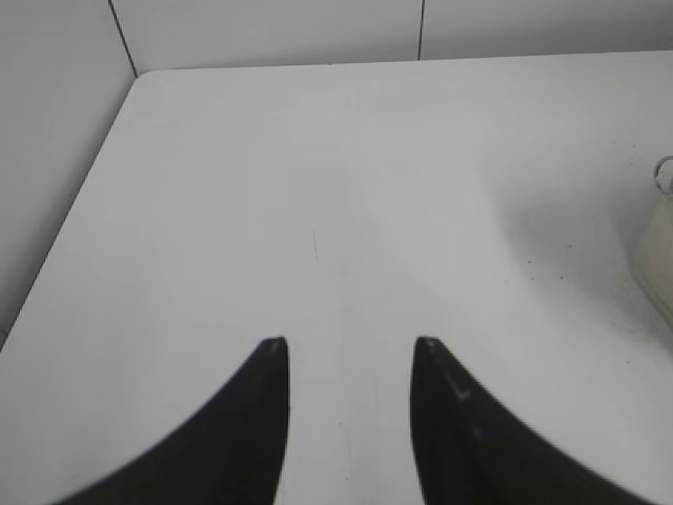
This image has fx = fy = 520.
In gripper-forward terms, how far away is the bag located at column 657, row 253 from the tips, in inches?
10.4
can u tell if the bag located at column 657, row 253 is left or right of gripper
right
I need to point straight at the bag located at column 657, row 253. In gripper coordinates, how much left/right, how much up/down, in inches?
right by 9.3, down by 3.1
